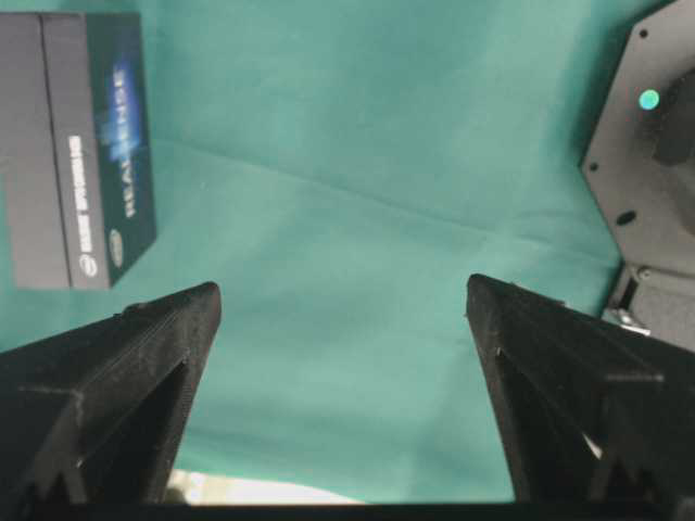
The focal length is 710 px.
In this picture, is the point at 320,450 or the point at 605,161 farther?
the point at 320,450

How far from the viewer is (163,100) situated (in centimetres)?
42.9

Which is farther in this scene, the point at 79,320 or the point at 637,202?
the point at 79,320

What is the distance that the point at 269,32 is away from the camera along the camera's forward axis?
1.360 feet

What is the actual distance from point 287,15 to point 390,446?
0.968 ft

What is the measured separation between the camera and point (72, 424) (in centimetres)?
9.2

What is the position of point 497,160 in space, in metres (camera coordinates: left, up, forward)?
(-0.095, 0.068, 0.434)

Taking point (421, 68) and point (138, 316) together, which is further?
point (421, 68)

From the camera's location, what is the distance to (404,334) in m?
0.47

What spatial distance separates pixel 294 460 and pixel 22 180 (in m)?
0.27

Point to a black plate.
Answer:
(652, 162)

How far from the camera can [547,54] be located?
16.30 inches

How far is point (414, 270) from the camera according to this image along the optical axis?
0.46 m

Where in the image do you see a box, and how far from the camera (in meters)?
(75,153), 0.352 meters

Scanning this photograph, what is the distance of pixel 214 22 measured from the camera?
16.28 inches

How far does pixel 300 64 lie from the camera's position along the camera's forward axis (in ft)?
1.38

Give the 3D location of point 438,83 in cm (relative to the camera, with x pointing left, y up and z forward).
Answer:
(-5.7, 11.2, 42.1)

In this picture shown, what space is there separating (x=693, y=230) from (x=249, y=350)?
289 mm

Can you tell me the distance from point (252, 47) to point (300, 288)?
15.3cm
